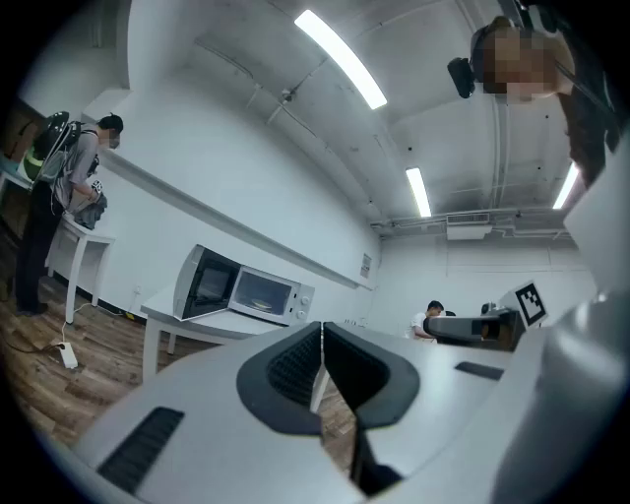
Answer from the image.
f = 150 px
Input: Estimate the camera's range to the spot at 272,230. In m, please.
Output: Close to 1.93m.
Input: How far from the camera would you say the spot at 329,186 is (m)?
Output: Depth: 2.69m.
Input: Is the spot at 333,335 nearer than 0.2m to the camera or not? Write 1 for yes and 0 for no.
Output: 1
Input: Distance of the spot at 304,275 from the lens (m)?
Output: That's 2.42m.
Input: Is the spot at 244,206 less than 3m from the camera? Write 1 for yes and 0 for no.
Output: 1
